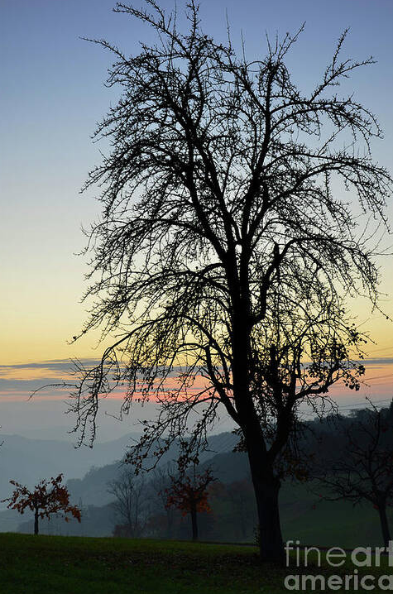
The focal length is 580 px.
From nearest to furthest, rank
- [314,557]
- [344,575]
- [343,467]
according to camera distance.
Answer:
[344,575] < [314,557] < [343,467]

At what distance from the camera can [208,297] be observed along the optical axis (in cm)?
1606

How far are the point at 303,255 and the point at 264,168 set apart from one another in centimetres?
270

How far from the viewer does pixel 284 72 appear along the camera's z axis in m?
15.7

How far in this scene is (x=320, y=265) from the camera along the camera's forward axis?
15.9 meters

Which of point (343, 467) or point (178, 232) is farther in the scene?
point (343, 467)

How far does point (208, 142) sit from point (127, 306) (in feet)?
16.8

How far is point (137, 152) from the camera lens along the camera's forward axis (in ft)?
51.4

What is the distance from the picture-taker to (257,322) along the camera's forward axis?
16319mm

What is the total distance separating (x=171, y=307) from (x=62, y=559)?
8.17 m

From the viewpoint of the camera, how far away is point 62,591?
42.2 feet

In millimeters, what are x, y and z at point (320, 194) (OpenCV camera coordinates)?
(3451, -2843, 15935)

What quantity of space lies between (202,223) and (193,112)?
3.16 m

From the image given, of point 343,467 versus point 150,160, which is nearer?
point 150,160

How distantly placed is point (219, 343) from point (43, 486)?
33.8 meters

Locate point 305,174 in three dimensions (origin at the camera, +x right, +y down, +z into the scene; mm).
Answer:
(3081, -3468, 16159)

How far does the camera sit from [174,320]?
1536cm

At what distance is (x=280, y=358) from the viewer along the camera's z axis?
16133mm

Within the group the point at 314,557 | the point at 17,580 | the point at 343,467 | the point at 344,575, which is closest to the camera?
the point at 17,580

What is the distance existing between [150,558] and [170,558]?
2.09 feet

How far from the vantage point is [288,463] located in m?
17.2

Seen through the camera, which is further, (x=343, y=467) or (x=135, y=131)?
(x=343, y=467)

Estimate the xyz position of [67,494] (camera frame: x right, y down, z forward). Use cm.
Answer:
(-939, 1435, 4232)
